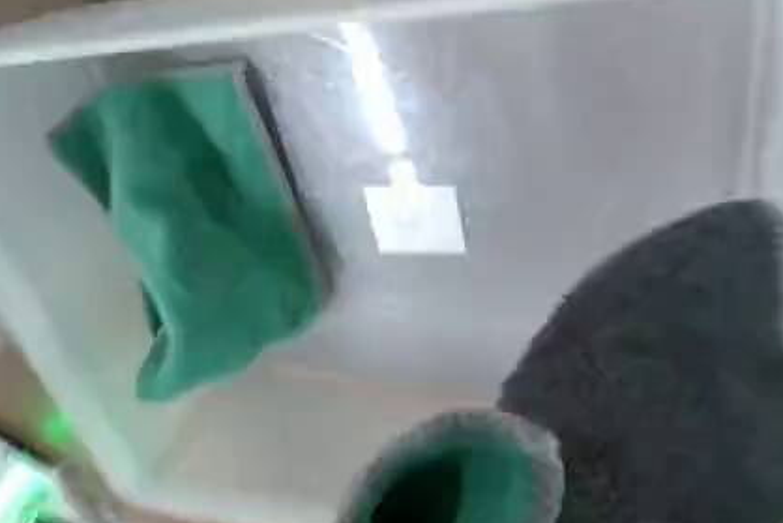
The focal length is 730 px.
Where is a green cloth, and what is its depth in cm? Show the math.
Position in the image: (173, 150)
Edge pixels: (141, 80), (241, 369)
Apparent span = √((241 − 141)² + (369 − 80)²) = 306 px
Actual span ≈ 13.5 cm
Depth = focal length × actual span ÷ apparent span = 730 × 13.5 ÷ 306 = 32.2 cm
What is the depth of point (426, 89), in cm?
28.6
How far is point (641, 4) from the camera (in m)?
0.242
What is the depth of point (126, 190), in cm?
30.8
